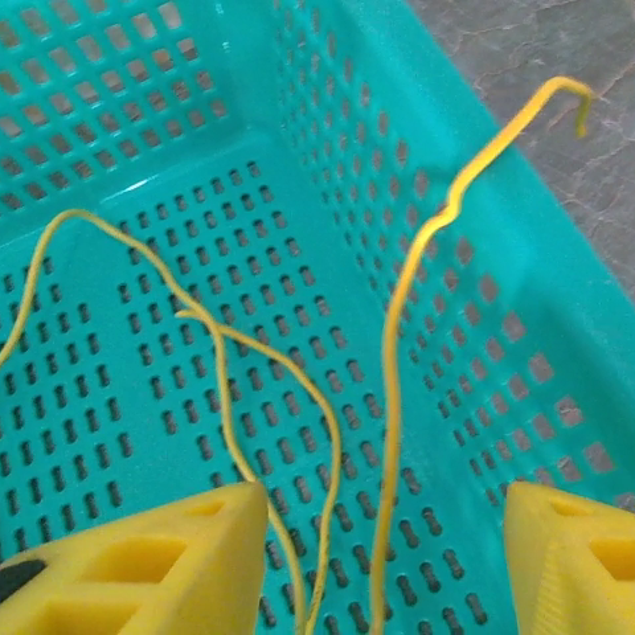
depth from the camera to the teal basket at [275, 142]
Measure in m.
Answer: 0.231
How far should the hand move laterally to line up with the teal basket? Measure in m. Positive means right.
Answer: -0.049
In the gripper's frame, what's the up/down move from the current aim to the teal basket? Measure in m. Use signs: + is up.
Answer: 0.040
